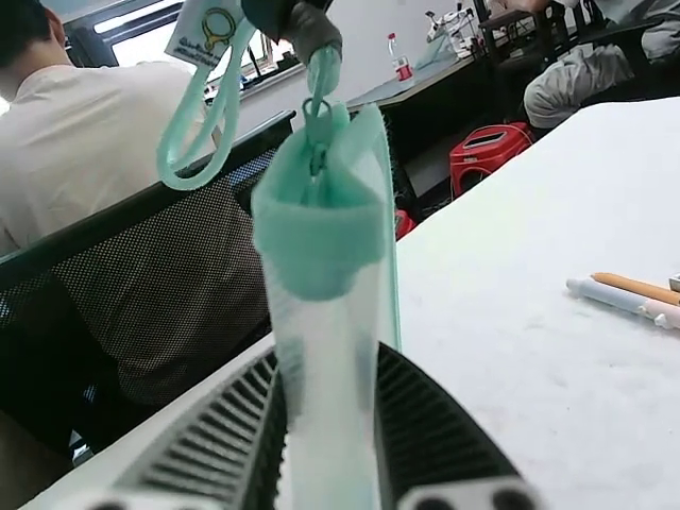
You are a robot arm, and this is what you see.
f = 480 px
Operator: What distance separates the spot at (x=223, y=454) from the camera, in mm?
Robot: Somewhere near 87 mm.
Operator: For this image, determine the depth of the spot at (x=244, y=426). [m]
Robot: About 0.094 m from the camera.
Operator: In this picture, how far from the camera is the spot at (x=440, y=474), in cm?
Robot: Estimated at 8.5 cm.
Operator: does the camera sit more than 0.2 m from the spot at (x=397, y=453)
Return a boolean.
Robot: False
